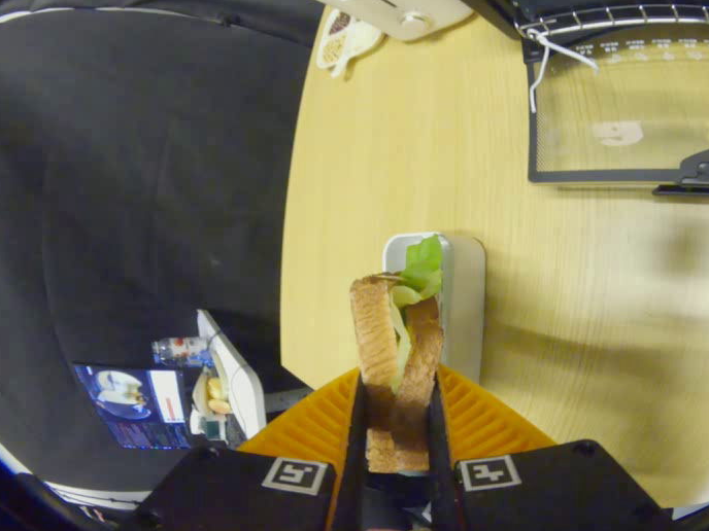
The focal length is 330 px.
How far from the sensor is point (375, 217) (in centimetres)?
36.4

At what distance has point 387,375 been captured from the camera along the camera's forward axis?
0.416ft

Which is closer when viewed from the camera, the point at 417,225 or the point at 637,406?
the point at 637,406

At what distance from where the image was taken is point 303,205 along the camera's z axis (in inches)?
19.42

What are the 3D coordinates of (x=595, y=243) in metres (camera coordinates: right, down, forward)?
(0.167, -0.015, 0.187)

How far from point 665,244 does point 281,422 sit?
0.245 metres

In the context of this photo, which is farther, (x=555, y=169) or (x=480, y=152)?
(x=480, y=152)

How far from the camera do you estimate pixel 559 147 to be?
0.638 ft

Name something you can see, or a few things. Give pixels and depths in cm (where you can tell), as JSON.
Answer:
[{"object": "wooden table", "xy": [389, 154], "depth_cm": 34.5}, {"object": "small white tray", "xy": [463, 288], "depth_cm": 23.1}, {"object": "screen", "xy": [140, 400]}, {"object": "wire rack", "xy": [655, 15]}, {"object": "toast sandwich", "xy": [396, 350], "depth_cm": 13.0}]

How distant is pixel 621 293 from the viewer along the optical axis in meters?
0.170

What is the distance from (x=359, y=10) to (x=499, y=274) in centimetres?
32.2

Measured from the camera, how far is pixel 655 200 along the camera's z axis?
0.488ft

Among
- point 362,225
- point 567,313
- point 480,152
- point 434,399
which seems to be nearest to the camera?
point 434,399

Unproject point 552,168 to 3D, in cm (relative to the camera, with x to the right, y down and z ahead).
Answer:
(14.0, -7.9, 19.6)

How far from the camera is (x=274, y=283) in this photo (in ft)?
3.808

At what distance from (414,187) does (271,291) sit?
94.5 centimetres

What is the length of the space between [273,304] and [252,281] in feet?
0.435

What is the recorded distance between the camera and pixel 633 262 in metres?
0.164
